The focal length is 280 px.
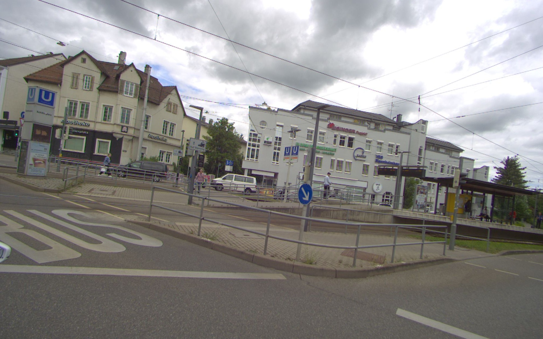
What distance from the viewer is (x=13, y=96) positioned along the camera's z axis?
114 ft

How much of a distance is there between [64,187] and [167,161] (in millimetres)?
29564

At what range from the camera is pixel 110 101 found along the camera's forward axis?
106 feet

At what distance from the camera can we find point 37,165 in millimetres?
11994

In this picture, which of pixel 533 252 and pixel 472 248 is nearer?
pixel 472 248

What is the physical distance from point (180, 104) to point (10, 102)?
20.2m

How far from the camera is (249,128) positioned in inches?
1374

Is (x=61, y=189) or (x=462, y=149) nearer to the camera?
(x=61, y=189)

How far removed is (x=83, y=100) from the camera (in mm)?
32043

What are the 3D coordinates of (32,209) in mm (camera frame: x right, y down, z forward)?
(-6034, 778, 6997)

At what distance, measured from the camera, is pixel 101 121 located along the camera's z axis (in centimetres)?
3235

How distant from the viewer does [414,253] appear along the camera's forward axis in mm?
8243

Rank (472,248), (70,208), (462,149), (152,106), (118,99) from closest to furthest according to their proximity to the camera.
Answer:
(70,208) < (472,248) < (118,99) < (152,106) < (462,149)

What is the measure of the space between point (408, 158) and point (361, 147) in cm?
882

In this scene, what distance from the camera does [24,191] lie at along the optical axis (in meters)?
9.47

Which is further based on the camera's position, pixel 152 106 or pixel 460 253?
pixel 152 106

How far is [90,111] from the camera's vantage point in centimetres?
3209

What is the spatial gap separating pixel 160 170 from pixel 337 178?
22.2 meters

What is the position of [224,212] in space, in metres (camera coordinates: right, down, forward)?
(-2.02, 1.41, 11.62)

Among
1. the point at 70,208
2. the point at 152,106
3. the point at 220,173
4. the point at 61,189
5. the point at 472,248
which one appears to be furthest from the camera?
the point at 220,173

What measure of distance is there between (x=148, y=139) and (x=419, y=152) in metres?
39.1

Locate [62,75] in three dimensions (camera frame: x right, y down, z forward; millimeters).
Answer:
(-24541, -11423, 32559)

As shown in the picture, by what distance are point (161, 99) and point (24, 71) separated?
17.4 metres
